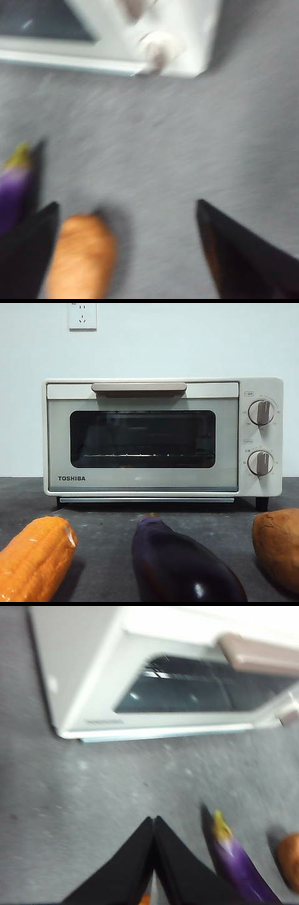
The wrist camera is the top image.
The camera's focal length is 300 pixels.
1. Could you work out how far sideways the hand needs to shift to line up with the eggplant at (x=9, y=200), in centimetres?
13.2 to the left
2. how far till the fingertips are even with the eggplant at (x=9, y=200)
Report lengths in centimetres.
18.6
